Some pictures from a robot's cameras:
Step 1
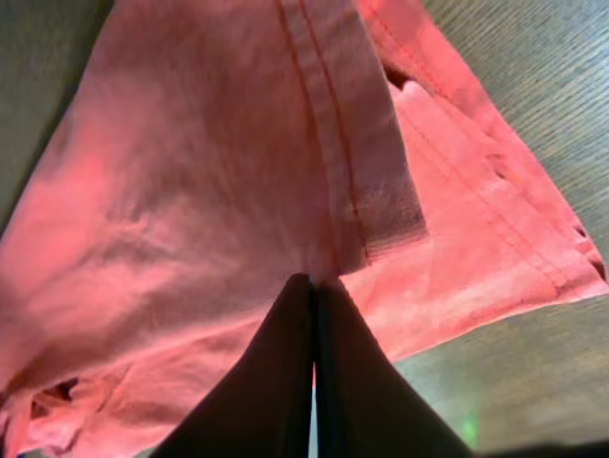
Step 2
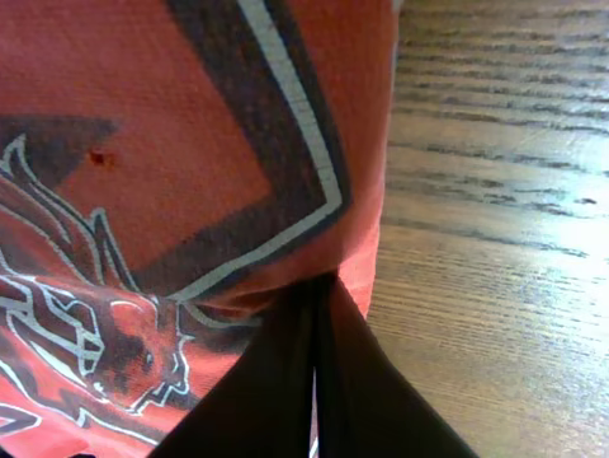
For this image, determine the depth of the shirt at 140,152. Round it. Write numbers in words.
Three inches.
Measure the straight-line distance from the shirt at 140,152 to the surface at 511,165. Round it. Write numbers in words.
Three inches.
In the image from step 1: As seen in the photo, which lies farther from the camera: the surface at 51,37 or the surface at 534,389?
The surface at 534,389.
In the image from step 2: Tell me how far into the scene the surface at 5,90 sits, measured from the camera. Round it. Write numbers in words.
Three inches.
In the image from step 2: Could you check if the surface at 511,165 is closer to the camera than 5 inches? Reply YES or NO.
YES.
